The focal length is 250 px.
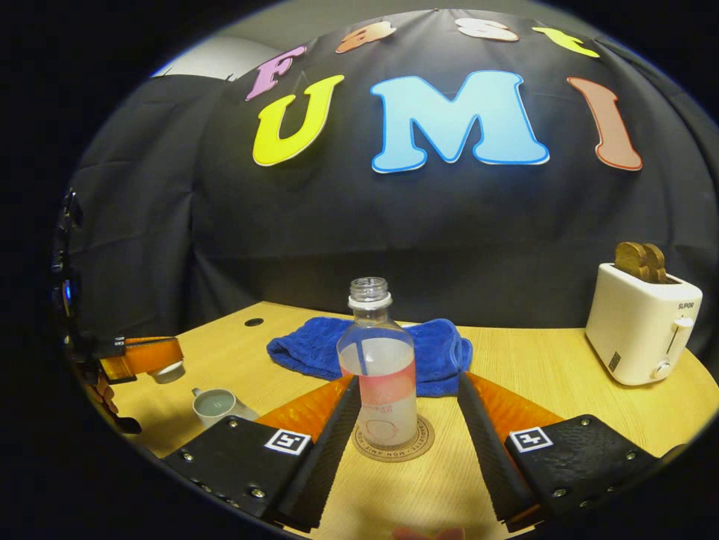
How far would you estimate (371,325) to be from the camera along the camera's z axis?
0.157 m

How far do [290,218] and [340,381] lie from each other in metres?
0.570

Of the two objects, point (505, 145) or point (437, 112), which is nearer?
point (505, 145)

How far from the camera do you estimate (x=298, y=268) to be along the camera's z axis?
0.651 metres

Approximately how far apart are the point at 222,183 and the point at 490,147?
881 mm

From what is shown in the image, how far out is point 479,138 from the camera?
35.8cm

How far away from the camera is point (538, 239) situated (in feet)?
1.140

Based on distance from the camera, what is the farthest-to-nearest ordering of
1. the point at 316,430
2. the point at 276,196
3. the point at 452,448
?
the point at 276,196 > the point at 452,448 > the point at 316,430

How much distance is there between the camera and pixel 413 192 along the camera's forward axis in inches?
17.71

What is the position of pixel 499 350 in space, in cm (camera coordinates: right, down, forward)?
(23.2, 15.7, 33.3)

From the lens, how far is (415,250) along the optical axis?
47.6 cm

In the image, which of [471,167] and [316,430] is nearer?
[316,430]

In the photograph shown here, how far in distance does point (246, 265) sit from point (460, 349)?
713mm

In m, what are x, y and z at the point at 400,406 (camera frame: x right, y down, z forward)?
(0.026, 0.120, 0.157)

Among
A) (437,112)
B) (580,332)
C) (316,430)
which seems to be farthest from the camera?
(437,112)

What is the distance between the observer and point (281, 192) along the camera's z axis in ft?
2.029

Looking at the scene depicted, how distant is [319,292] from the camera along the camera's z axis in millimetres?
636

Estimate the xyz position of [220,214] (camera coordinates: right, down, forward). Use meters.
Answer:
(-0.547, -0.239, 0.789)

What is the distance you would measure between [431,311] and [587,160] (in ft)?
1.658

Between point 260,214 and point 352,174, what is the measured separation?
13.16 inches

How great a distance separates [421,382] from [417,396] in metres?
0.024

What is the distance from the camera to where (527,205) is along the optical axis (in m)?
0.345

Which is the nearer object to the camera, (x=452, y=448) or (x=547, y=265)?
(x=452, y=448)
